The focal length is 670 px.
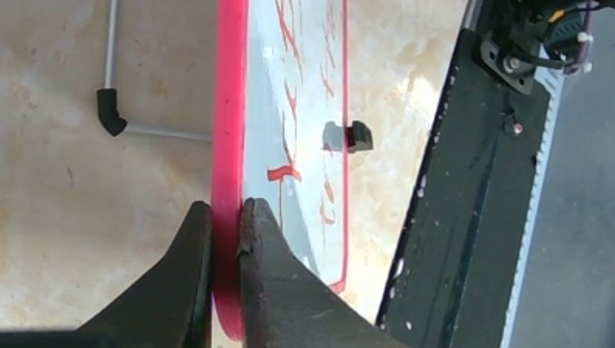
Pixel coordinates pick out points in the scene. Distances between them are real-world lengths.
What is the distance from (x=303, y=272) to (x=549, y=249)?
52.7cm

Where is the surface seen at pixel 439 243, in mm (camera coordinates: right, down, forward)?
(95, 50, 507)

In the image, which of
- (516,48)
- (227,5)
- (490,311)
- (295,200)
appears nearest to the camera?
(227,5)

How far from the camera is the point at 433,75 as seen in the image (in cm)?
52.6

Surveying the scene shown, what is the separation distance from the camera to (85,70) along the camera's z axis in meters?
0.35

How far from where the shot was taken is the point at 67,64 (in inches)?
13.35

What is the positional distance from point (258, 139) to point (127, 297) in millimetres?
72

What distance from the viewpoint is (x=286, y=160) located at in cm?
20.2

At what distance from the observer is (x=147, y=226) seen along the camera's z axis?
36.1cm

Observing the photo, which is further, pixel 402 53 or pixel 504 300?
pixel 504 300

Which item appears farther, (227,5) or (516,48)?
(516,48)

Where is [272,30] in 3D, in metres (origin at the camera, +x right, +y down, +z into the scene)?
(-0.010, -0.038, 0.177)

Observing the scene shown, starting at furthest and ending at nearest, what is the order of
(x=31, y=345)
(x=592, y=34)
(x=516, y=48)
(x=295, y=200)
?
1. (x=592, y=34)
2. (x=516, y=48)
3. (x=295, y=200)
4. (x=31, y=345)

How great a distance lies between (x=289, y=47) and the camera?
0.21 metres

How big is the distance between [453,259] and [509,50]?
18.7cm

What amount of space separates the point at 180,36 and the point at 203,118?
5.0 centimetres

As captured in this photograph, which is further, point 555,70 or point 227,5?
point 555,70

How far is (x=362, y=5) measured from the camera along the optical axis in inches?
19.09

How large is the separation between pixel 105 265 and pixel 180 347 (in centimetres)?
28.6

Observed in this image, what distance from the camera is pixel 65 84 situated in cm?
33.8

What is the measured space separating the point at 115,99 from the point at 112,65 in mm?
20

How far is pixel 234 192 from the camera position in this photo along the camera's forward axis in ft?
0.46

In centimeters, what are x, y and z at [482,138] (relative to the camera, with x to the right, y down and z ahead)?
(13.8, -2.9, 55.1)
